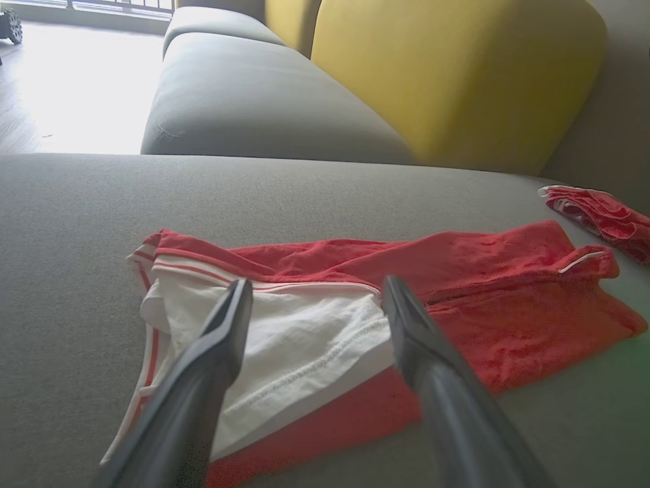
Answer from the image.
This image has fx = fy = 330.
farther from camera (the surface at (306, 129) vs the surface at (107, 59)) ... The surface at (107, 59).
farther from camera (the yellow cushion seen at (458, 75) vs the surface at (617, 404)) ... The yellow cushion seen at (458, 75).
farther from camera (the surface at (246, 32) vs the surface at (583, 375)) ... The surface at (246, 32).
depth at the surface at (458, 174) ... 52.2 cm.
